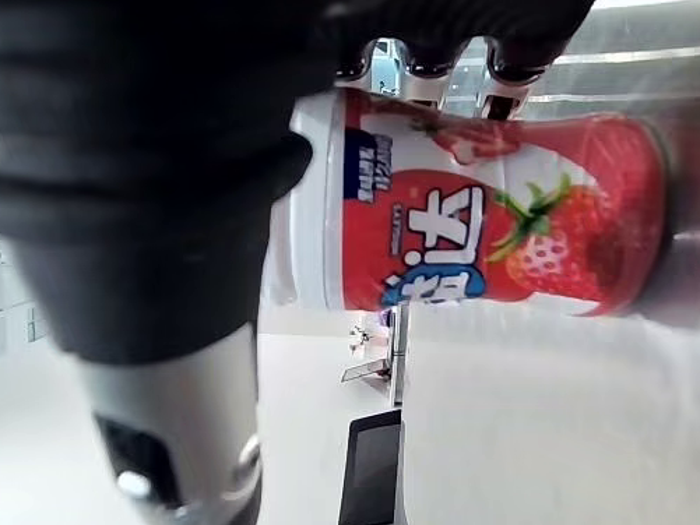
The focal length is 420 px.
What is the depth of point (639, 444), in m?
0.110
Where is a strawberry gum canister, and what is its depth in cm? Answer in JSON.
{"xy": [419, 203], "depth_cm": 9.8}
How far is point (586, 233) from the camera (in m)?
0.100
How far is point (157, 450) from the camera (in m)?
0.066
